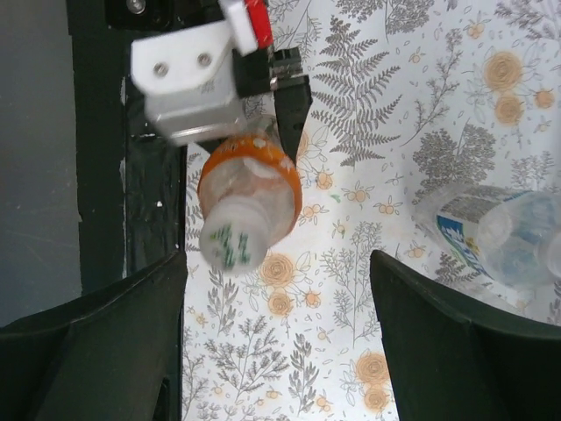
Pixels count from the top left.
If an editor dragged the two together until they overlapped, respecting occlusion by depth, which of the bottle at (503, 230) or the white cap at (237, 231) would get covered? The bottle
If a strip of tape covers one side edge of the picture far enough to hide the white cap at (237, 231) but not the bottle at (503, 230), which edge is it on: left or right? Left
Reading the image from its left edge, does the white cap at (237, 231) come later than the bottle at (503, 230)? No
